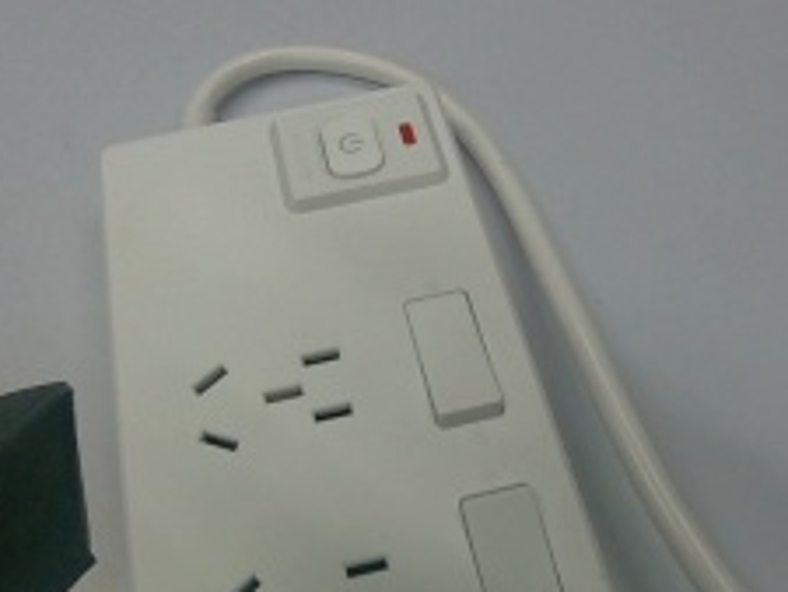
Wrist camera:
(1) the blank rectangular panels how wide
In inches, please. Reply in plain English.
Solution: 0.5 inches
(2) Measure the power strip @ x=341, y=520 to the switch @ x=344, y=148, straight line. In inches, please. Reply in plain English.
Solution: I'd say 3.4 inches.
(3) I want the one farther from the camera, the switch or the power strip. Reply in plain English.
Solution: The switch is further.
